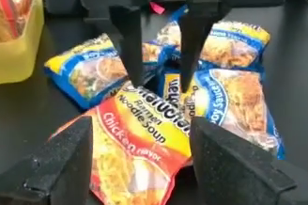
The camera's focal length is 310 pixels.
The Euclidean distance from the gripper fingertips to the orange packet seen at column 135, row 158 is 14.8 cm.
